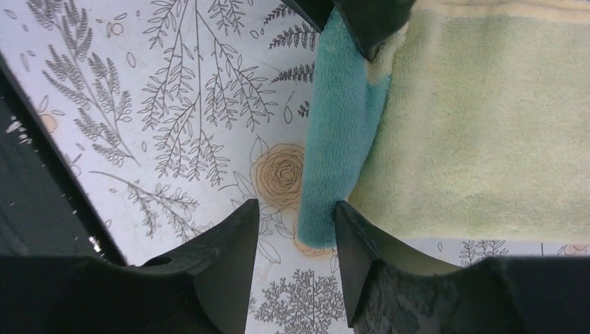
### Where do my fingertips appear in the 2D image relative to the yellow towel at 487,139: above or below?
Below.

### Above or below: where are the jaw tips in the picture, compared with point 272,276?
Above.

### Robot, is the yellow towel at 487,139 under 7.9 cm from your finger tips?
No.

